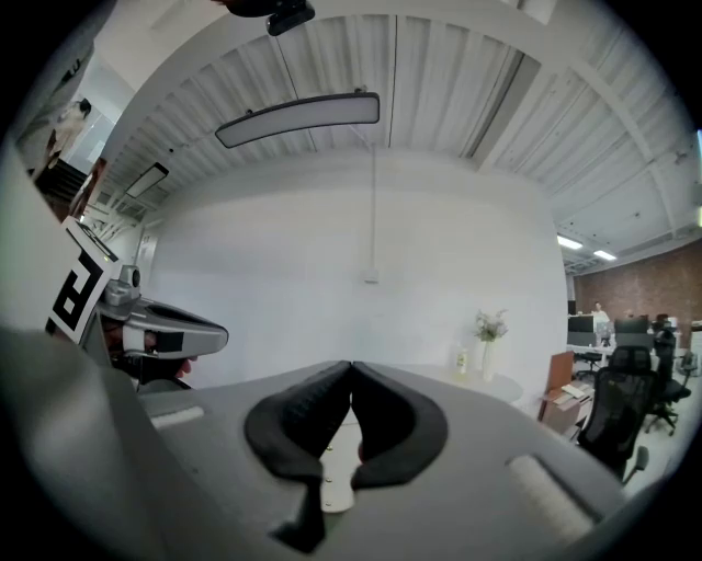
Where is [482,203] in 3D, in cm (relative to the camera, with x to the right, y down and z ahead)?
(113.4, -67.1, 113.3)

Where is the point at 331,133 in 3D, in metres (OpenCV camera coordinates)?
(-0.171, -1.355, 1.217)

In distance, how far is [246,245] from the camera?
129.0 cm

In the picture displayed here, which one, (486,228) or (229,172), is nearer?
(486,228)

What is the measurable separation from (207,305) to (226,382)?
71.9cm

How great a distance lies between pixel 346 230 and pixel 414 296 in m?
0.680

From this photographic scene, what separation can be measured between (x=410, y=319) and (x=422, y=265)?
1.250 feet

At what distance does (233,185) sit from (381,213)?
164.6cm

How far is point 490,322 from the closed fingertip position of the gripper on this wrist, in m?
0.935

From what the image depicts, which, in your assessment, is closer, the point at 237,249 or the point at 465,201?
the point at 465,201

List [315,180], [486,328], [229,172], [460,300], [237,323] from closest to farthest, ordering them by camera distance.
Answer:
[486,328]
[460,300]
[237,323]
[315,180]
[229,172]

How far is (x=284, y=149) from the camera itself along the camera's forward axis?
1.378m

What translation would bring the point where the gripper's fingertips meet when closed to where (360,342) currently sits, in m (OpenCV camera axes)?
(0.072, 0.357, 0.953)

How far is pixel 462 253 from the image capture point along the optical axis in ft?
3.551

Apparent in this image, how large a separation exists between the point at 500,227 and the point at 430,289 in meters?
0.884

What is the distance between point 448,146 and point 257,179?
1935mm

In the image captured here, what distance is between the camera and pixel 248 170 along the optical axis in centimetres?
147.7

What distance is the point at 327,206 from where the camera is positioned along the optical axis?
126.3 cm

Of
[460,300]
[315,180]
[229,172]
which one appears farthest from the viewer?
[229,172]

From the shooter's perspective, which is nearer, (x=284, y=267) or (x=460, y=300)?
(x=460, y=300)

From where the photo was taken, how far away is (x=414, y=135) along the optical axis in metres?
1.168

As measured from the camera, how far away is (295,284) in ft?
3.862

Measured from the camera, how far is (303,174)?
1.358 m

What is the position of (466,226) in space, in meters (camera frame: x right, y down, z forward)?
(0.912, -0.429, 1.113)

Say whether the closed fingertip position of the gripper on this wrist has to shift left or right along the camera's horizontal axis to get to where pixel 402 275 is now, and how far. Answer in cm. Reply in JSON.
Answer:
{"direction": "right", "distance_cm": 35.9}

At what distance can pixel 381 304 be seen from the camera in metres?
1.089

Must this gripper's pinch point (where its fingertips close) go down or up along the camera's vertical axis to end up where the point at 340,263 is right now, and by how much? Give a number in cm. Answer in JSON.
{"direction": "up", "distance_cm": 17.6}
